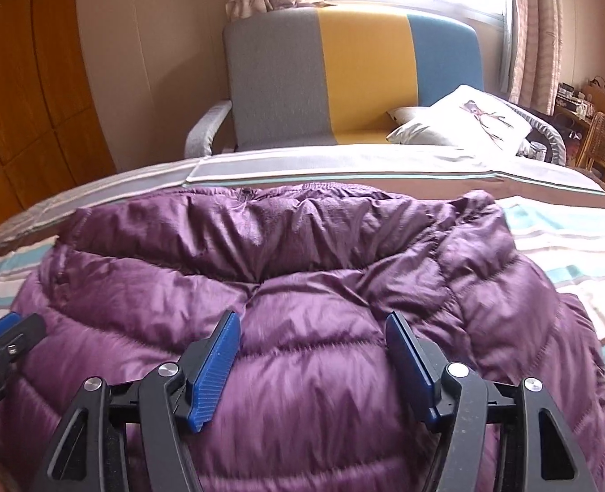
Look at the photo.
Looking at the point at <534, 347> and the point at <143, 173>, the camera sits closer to the point at <534, 347>.
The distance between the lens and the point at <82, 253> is 159 mm.
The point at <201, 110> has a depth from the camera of 1182 mm.
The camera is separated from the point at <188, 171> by 375 mm.
